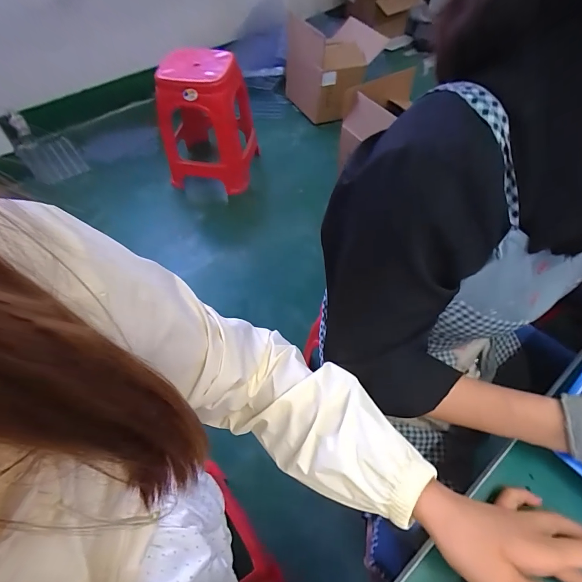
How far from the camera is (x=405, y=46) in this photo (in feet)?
7.166

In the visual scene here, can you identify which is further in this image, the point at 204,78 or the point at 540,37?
the point at 204,78

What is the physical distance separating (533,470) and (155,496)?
0.356m

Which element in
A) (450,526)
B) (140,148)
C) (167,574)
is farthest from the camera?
(140,148)

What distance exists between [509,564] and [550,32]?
1.233 ft

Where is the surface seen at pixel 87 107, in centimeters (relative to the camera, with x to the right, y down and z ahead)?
(-95.8, -86.2, 158.7)

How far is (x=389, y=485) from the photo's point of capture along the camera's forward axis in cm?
28.9

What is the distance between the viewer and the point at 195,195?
5.355 feet

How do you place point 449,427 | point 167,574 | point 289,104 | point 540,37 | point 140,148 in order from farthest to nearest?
point 289,104 > point 140,148 > point 449,427 > point 167,574 > point 540,37

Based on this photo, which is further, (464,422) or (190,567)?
(190,567)

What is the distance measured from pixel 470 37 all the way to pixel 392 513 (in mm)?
386

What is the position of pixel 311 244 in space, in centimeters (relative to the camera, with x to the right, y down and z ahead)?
(8.7, -19.6, 142.1)

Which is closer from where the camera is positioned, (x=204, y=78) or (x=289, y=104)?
(x=204, y=78)

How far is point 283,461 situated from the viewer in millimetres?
357

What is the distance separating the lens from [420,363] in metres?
0.333

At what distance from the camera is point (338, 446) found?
317 mm

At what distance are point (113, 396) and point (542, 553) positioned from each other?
316mm

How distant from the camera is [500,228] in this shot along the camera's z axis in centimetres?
25.4

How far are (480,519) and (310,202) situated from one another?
4.636ft

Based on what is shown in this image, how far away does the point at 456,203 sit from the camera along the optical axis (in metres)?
0.244

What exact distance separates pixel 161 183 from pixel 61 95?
0.610 meters

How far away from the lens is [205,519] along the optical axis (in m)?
0.485

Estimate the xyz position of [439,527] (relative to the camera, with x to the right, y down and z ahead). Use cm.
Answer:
(11.7, 18.8, 26.7)
